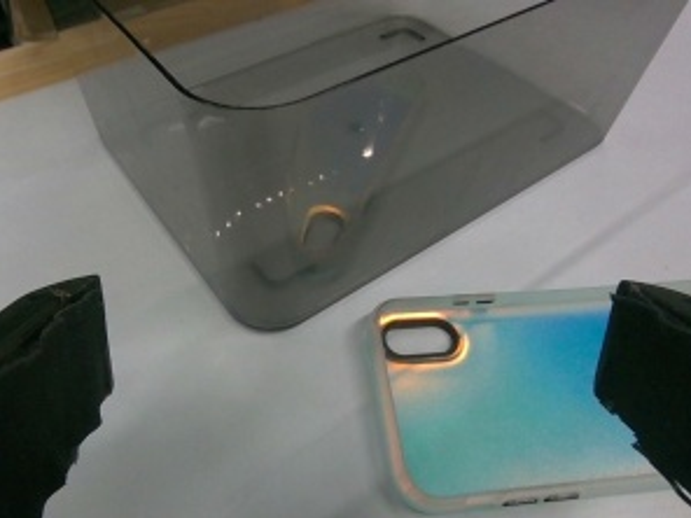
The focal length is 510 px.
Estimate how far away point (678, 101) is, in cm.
28.4
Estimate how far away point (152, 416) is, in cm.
17.1
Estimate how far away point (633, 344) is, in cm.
8.1
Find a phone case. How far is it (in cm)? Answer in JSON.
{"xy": [503, 435], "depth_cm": 16.8}
